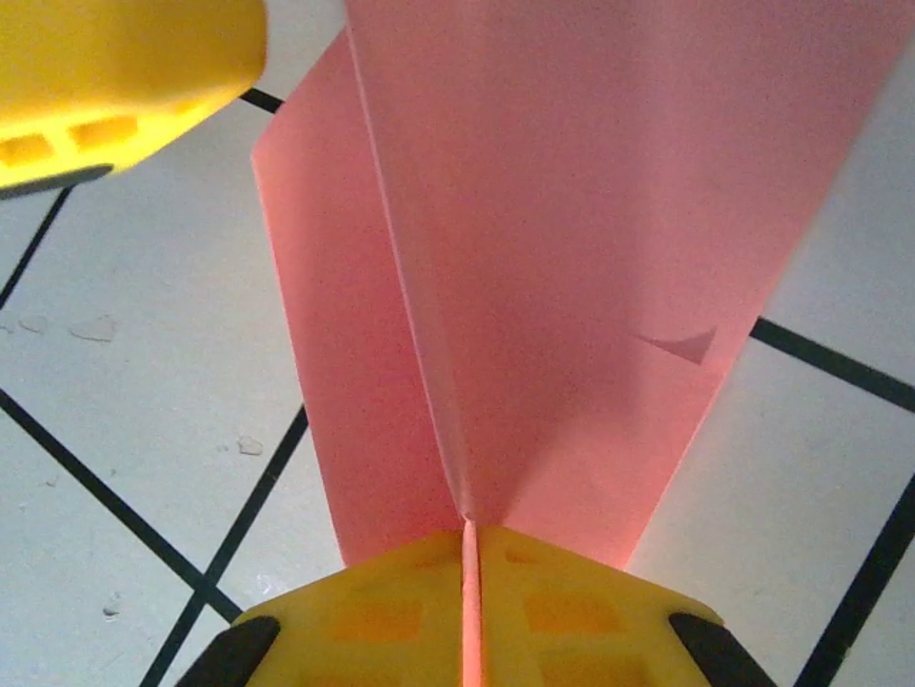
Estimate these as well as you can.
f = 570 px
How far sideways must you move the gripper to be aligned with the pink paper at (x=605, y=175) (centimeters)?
Right: 2.7 cm

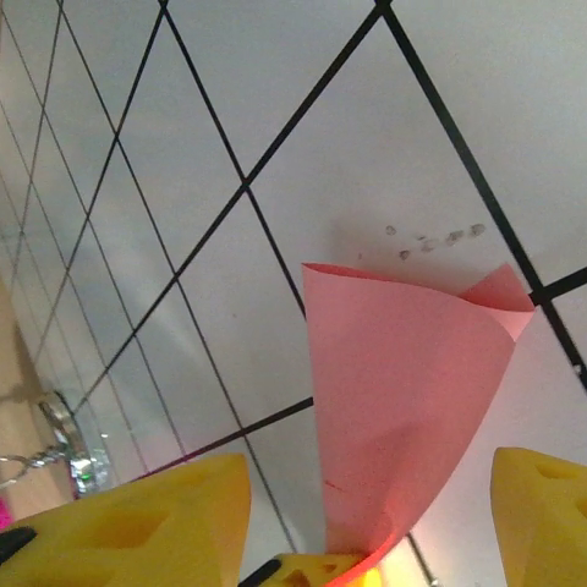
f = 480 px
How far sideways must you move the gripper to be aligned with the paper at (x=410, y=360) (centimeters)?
Right: 1.6 cm

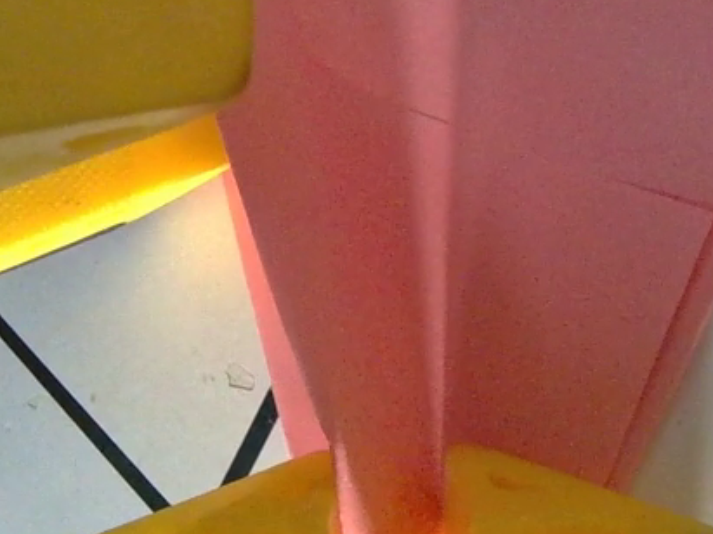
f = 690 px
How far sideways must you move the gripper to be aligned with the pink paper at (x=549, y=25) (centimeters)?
Right: 2.1 cm

